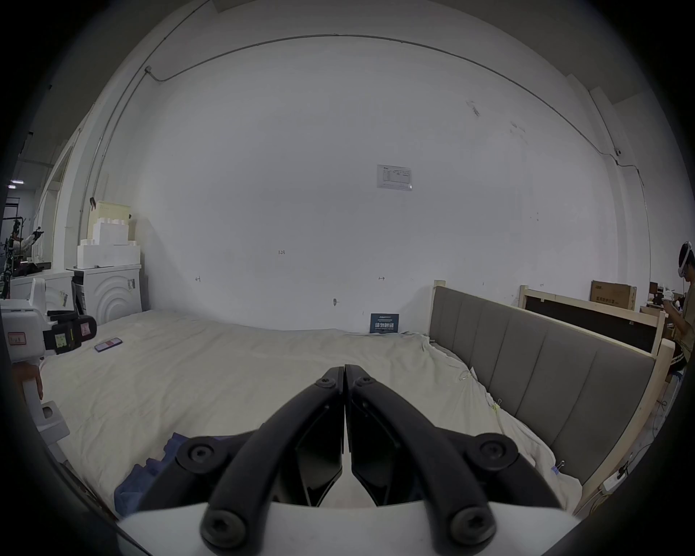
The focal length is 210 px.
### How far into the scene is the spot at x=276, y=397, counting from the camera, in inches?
21.3 in

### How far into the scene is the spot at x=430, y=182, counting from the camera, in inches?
46.8 in

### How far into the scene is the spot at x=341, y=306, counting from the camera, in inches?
49.0 in

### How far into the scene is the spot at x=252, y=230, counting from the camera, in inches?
46.9 in

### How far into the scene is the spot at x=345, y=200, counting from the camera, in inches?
46.9 in

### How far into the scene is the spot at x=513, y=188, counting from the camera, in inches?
46.9 in

